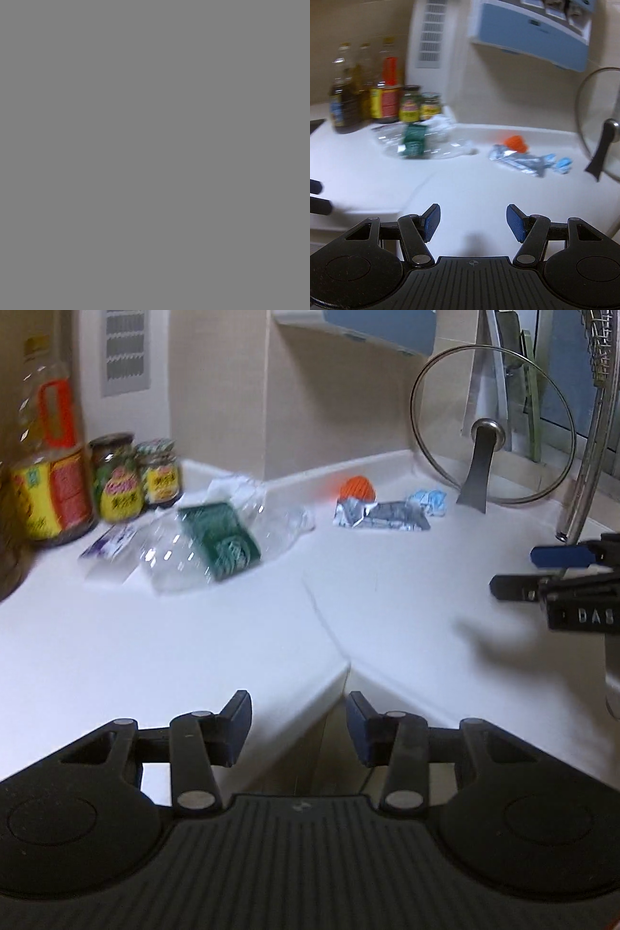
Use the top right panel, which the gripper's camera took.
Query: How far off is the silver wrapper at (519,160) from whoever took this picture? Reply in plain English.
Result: Depth: 408 millimeters.
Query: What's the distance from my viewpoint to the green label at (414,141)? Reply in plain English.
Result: It's about 382 millimeters away.
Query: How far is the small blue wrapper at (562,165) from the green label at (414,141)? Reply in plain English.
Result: 360 millimeters
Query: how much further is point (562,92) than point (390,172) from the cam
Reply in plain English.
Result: Estimated 121 millimeters.
